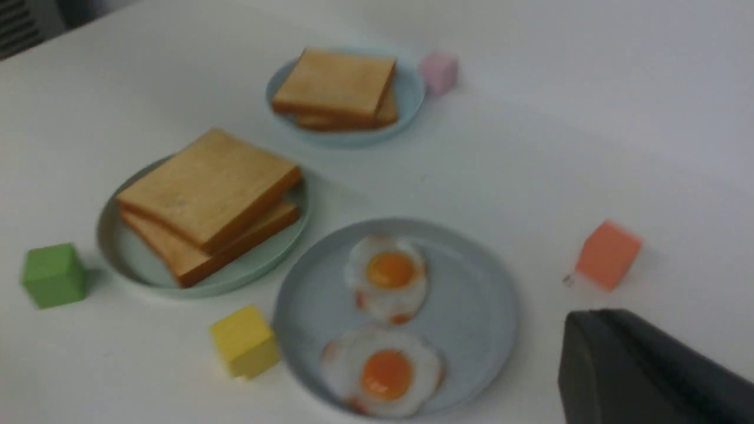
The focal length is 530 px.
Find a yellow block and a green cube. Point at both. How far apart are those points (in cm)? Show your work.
Yellow block: at (242, 333), depth ≈ 37.7 cm
Green cube: at (53, 278), depth ≈ 41.4 cm
Gap in the image plane ≈ 15.9 cm
Depth gap = 41.4 - 37.7 = 3.7 cm
Distance = √(gap in the image plane² + depth gap²) = √(15.9² + 3.7²) = 16.3 cm
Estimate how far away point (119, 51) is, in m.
0.731
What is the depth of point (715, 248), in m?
0.482
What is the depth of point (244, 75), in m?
0.685
